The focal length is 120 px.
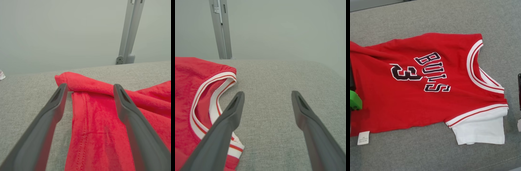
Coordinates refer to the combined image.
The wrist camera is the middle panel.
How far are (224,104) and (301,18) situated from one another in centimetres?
60.7

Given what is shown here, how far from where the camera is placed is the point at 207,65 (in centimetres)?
23.2

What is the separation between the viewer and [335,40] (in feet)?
2.224

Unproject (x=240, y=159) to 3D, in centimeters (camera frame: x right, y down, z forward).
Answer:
(-2.6, 9.6, 15.2)

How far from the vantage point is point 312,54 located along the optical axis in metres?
0.723

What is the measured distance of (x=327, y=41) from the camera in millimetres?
678

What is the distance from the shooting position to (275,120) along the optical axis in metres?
0.201

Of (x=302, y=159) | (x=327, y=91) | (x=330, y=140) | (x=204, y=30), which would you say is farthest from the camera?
(x=204, y=30)

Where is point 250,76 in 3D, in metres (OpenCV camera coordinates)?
(-0.026, -0.023, 0.303)

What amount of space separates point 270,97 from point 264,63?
0.171 metres

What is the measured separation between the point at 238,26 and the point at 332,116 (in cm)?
58.6

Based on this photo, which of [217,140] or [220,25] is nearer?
[217,140]

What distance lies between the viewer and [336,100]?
25.9 cm

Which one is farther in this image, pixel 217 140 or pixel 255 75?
pixel 255 75

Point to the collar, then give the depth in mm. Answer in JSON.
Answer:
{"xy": [213, 95], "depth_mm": 208}

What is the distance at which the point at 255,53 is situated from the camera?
696mm

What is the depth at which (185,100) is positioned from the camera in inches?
8.13

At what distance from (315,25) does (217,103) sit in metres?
0.664
